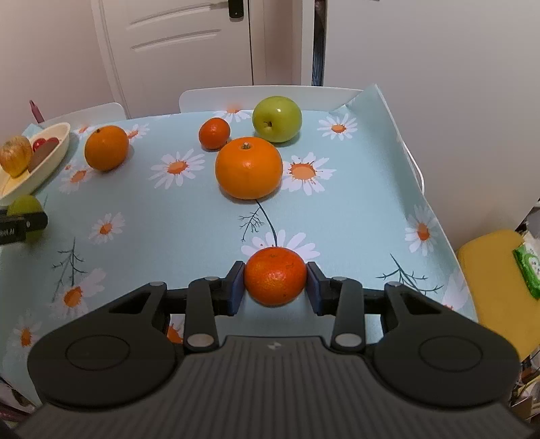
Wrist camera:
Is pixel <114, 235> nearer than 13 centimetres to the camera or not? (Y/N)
N.
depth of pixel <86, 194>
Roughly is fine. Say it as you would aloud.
Twenty-four centimetres.
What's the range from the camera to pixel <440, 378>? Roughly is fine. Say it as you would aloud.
Four centimetres.
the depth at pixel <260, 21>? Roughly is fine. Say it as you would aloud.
Ninety centimetres.
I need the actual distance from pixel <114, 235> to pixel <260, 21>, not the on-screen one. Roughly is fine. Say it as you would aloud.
One hundred eleven centimetres.
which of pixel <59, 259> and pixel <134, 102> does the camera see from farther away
Pixel <134, 102>.
